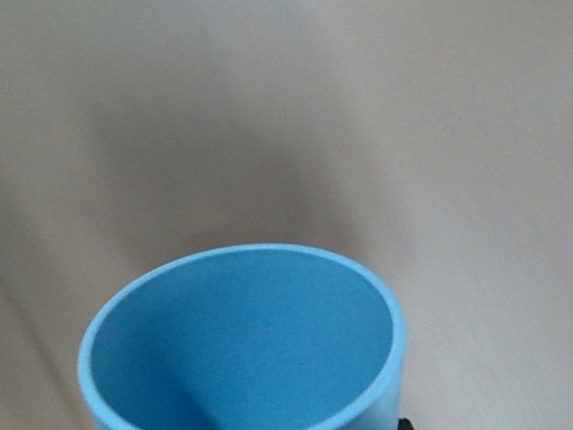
Query: what is distance between the spot at [7, 321] and the light blue cup near [248, 385]
Result: My estimate is 171 millimeters.
Query: Let me know the depth of the light blue cup near [248, 385].
Result: About 169 millimeters.
Query: Along the viewing direction, how far away is the spot at [265, 120]?
Result: About 258 millimeters from the camera.
Query: Camera distance of the spot at [373, 111]?
Result: Approximately 252 millimeters.
